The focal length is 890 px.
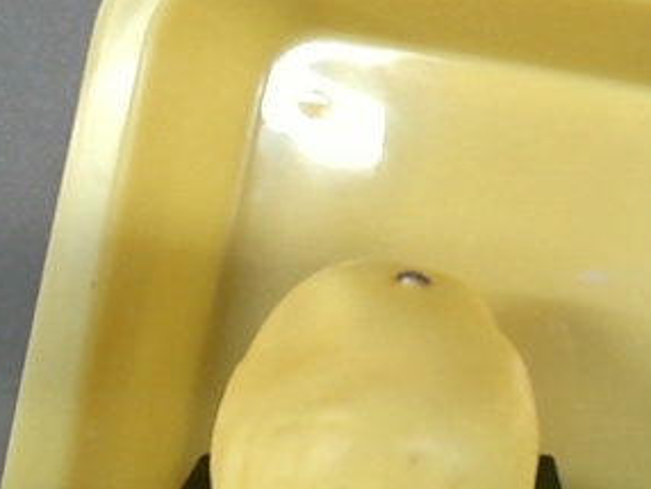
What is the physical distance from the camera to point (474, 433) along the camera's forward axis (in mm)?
120

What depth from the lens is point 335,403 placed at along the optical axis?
0.123 meters

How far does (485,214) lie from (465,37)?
3.8cm

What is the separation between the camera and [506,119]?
0.186m

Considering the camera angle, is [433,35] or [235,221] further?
[235,221]

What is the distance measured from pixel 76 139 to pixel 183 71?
0.087 feet

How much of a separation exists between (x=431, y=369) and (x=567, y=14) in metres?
0.080

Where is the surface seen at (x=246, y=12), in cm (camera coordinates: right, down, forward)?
(-1.7, -5.1, 19.3)

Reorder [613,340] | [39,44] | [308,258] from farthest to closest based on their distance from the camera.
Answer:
1. [39,44]
2. [308,258]
3. [613,340]

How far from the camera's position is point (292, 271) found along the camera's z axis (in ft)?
0.668

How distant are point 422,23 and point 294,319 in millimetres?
78

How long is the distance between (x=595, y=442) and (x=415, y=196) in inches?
2.54

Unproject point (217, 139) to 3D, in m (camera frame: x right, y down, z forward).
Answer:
(-0.024, -0.024, 0.203)

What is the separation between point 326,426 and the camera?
4.78 inches

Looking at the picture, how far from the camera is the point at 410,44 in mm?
193

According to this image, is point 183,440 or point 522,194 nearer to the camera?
point 522,194

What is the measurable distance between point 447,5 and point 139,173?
73 mm

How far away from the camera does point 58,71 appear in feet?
0.732

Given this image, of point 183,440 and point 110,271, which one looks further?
point 183,440

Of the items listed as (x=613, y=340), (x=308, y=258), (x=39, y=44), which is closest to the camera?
(x=613, y=340)

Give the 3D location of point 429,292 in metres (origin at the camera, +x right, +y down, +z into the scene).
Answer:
(0.017, 0.007, 0.140)

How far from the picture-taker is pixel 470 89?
189mm

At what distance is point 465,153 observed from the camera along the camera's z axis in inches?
7.46
